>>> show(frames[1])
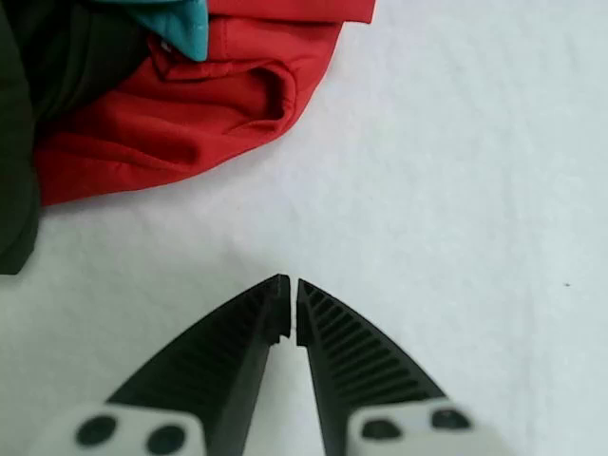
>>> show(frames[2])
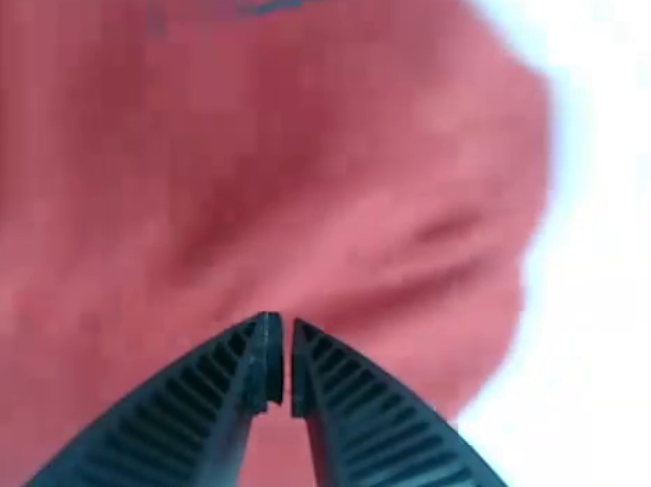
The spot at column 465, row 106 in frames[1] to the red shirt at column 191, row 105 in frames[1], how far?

10.4 centimetres.

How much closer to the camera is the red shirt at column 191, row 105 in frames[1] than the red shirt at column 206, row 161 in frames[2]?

2.7 centimetres.

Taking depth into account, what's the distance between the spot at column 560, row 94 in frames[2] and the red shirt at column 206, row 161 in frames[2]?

10.9 centimetres.

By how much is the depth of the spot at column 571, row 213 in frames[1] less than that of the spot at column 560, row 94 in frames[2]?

3.2 centimetres.

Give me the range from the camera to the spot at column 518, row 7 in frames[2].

18.9 centimetres.

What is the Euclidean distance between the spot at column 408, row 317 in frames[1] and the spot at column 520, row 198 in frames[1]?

6.3 centimetres.

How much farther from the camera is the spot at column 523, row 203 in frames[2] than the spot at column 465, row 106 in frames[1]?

2.7 centimetres.

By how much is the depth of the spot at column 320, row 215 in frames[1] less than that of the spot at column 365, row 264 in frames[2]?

2.5 centimetres.

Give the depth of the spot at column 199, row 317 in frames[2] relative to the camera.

17.9 centimetres.

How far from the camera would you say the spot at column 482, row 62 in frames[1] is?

17.1 centimetres.

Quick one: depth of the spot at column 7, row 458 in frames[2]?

17.4 centimetres.

